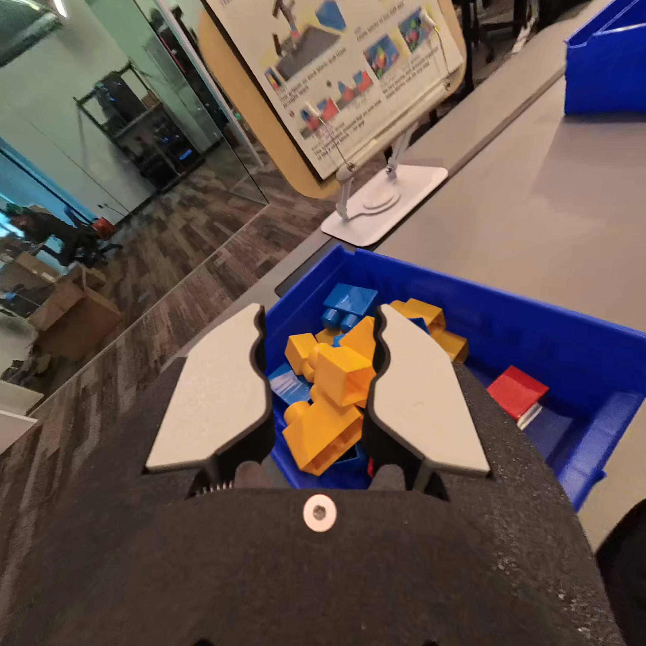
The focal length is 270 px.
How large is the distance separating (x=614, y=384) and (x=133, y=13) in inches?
199.52

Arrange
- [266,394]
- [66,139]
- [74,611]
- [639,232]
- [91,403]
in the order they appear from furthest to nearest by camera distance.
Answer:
[66,139] → [91,403] → [639,232] → [266,394] → [74,611]

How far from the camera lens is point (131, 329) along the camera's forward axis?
2.52m

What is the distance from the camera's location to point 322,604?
40mm

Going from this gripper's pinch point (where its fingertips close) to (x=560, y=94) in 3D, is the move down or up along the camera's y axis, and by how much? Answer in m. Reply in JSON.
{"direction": "up", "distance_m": 0.407}

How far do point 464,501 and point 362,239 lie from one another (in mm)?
478

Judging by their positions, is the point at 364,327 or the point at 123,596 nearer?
the point at 123,596

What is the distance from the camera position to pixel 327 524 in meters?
0.05

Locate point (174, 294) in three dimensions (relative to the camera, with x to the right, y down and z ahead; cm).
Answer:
(-138.4, -26.8, 252.5)

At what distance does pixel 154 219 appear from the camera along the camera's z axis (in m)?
4.75

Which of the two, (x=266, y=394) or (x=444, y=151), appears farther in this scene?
(x=444, y=151)

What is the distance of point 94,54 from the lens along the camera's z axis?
4.40 m

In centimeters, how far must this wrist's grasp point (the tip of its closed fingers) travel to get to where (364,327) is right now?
9.7

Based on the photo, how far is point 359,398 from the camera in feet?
0.71

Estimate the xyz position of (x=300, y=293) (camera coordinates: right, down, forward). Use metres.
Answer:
(-0.027, -0.037, 0.338)

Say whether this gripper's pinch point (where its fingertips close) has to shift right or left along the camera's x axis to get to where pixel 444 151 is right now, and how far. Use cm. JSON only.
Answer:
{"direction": "right", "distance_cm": 24.7}

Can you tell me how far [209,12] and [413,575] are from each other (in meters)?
0.47

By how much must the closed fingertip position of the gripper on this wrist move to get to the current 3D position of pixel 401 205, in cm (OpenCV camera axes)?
(14.6, -20.9, 35.6)

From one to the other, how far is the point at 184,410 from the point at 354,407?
162 mm

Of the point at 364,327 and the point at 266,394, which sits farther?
the point at 364,327

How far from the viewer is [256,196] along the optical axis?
9.721 feet

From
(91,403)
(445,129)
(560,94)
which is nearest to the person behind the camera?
(560,94)

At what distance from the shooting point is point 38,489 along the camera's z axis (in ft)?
5.67

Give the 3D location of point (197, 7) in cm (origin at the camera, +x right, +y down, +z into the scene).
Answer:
(-145.9, -365.8, 314.7)

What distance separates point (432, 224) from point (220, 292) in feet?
6.50

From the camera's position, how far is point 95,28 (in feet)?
13.98

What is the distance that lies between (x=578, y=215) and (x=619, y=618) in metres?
0.38
